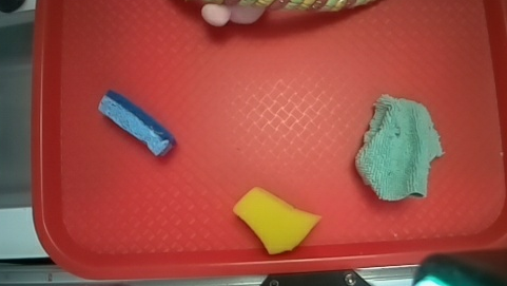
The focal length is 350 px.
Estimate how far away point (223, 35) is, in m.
0.287
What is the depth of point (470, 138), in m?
0.290
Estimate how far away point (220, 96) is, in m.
0.285
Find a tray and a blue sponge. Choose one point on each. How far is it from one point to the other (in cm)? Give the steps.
Tray: pixel (63, 231), depth: about 27.3 cm
Blue sponge: pixel (137, 124), depth: about 26.7 cm
Offset across the image: about 10.7 cm
Depth offset = 27.3 - 26.7 = 0.6 cm
Distance = sqrt(offset across the image^2 + depth offset^2) = sqrt(10.7^2 + 0.6^2) = 10.7 cm
